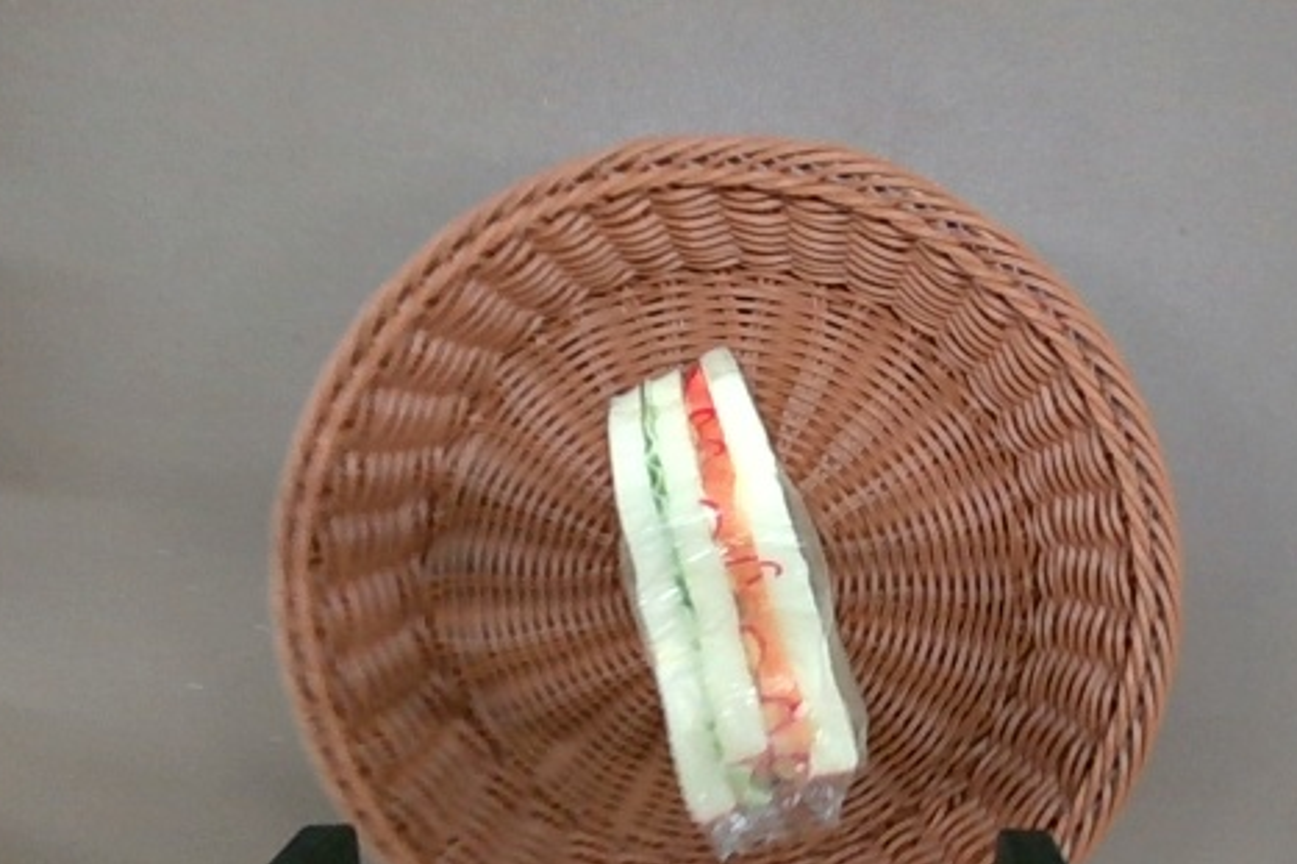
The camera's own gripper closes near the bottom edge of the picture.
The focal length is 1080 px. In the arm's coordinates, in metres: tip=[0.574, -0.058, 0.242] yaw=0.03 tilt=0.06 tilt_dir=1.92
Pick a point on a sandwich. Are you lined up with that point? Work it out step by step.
Sandwich: at (726, 598)
Where the gripper would land: (728, 643)
Error right in the picture ≈ -0.001 m
Error up in the picture ≈ 0.010 m
Picture right, in the arm's axes = (cos(yaw), sin(yaw)) = (cos(0.03), sin(0.03)) = (1.000, 0.030)
Picture up, in the arm's axes = (-sin(yaw), cos(yaw)) = (-0.030, 1.000)
Move = error right · picture right + error up · picture up = -0.001 · (1.000, 0.030) + 0.010 · (-0.030, 1.000) = (-0.001, 0.010) m
Goal = tip + move = (0.574, -0.058) + (-0.001, 0.010) = (0.573, -0.048) m
Length of the move = √((-0.001)² + 0.010²) = 0.010 m
Lined up (within 0.02 m)? 0.010 < 0.02, so yes
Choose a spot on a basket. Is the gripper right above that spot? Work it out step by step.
Basket: at (981, 432)
Where the gripper would land: (728, 643)
Error right in the picture ≈ 0.086 m
Error up in the picture ≈ 0.051 m
Picture right, in the arm's axes = (cos(yaw), sin(yaw)) = (cos(0.03), sin(0.03)) = (1.000, 0.030)
Picture up, in the arm's axes = (-sin(yaw), cos(yaw)) = (-0.030, 1.000)
Move = error right · picture right + error up · picture up = 0.086 · (1.000, 0.030) + 0.051 · (-0.030, 1.000) = (0.084, 0.054) m
Goal = tip + move = (0.574, -0.058) + (0.084, 0.054) = (0.658, -0.004) m
Length of the move = √(0.084² + 0.054²) = 0.100 m
Lined up (within 0.02 m)? 0.100 ≥ 0.02, so no
